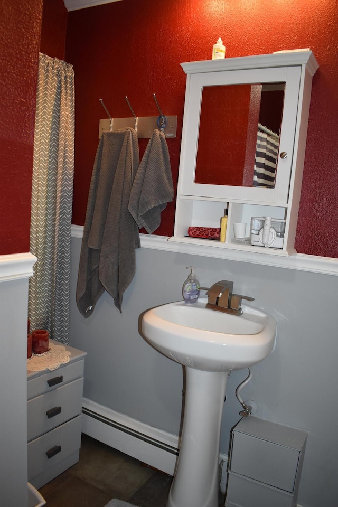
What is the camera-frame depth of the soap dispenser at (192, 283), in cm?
192.7
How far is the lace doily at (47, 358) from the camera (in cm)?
202.1
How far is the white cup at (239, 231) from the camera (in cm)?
180.2
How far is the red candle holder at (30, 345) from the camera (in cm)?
199.0
